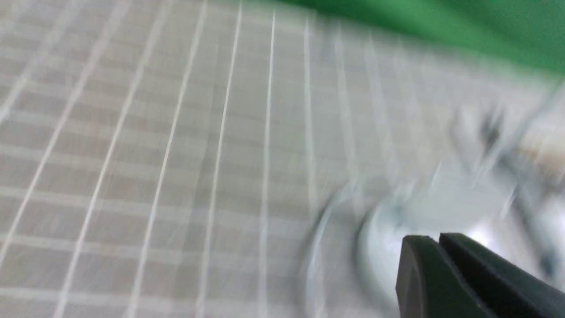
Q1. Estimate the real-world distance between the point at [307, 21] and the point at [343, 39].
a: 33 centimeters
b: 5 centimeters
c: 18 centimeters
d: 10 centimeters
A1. b: 5 centimeters

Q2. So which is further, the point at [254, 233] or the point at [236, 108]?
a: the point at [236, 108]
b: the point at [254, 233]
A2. a: the point at [236, 108]

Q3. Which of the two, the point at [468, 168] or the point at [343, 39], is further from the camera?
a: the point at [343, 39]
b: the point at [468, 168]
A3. a: the point at [343, 39]

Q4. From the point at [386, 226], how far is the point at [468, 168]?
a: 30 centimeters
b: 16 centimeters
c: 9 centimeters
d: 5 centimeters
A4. b: 16 centimeters

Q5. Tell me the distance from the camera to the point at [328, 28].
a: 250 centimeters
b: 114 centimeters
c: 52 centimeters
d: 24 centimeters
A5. c: 52 centimeters

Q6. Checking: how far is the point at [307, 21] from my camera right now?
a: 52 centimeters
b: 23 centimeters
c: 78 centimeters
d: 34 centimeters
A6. a: 52 centimeters

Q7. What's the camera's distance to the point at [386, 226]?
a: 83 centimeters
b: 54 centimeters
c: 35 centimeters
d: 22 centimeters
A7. c: 35 centimeters

